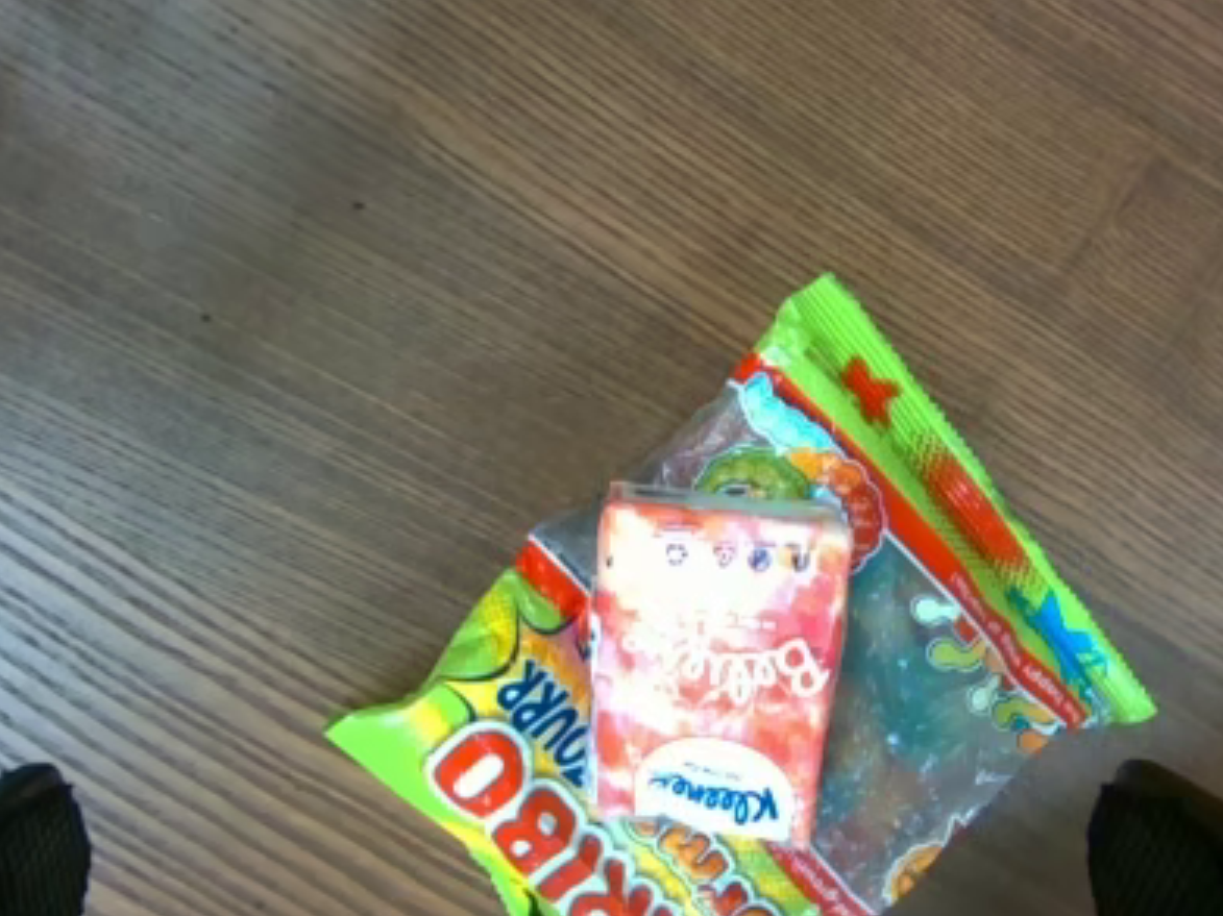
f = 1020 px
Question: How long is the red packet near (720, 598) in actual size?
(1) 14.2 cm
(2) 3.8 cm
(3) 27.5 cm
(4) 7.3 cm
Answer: 4

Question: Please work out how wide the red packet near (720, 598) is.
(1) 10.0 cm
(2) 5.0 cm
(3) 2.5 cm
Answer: 2

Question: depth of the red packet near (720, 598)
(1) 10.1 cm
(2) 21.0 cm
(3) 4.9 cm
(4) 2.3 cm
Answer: 2

